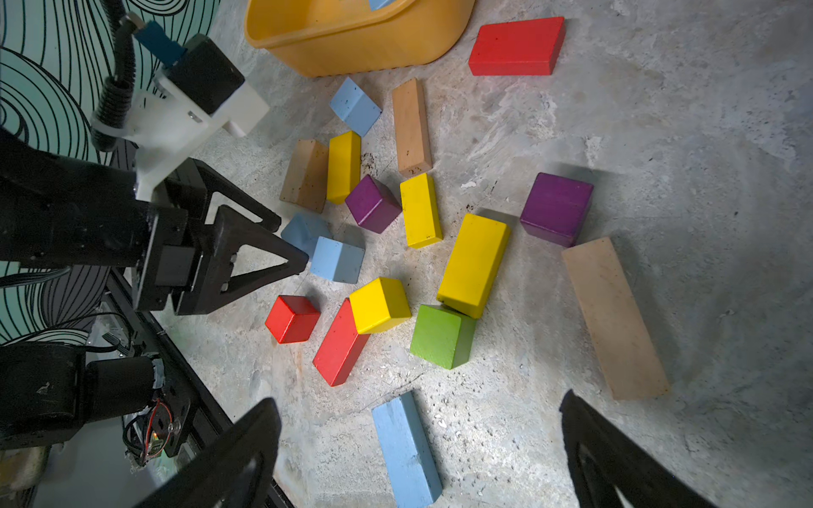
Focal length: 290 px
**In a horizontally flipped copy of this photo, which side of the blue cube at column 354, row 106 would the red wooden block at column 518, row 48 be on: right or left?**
Left.

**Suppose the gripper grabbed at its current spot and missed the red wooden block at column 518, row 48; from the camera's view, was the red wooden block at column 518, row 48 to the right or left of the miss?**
Right.

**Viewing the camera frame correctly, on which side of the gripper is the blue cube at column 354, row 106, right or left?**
Left.

